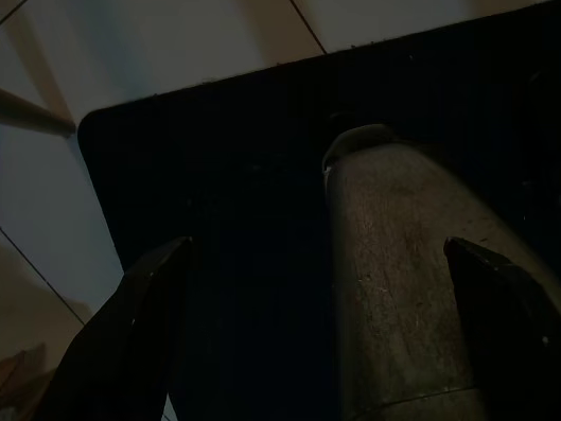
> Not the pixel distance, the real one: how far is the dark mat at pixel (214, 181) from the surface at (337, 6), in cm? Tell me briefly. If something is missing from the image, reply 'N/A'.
Best guess: 26.6 centimetres.
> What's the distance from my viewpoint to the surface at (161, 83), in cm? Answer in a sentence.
The camera is 55.3 centimetres from the surface at (161, 83).
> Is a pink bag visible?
No.
